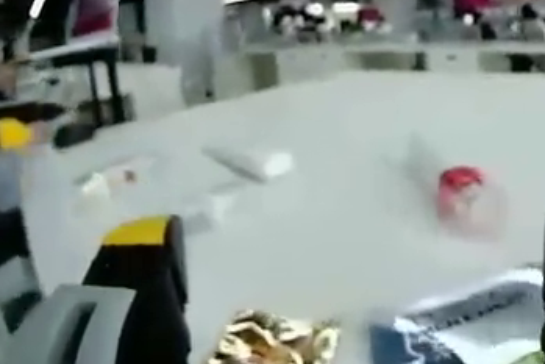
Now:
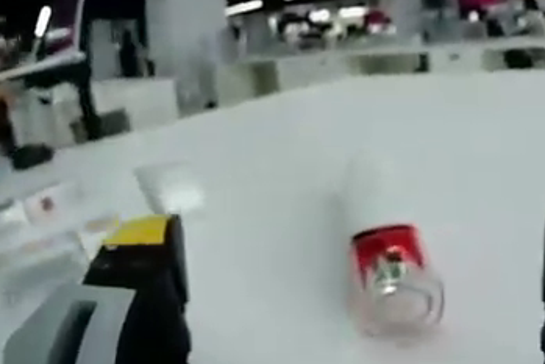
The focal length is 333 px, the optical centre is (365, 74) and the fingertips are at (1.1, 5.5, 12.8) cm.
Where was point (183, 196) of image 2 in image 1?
[274, 164]
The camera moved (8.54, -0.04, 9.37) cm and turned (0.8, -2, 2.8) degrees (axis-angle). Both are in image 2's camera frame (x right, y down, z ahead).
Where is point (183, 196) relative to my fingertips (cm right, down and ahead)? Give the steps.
In image 1: (274, 164)
Lens distortion: too large to triangulate
Estimated depth ≈ 25.3 cm
Right of the camera ≈ -16.4 cm
Down from the camera ≈ 10.9 cm
From the fingertips = (right, down, depth) - fingertips = (-16.4, 10.9, 25.3) - (1.1, 5.5, 12.8) = (-17.5, 5.4, 12.5) cm
Would the fingertips close on that exact spot? no
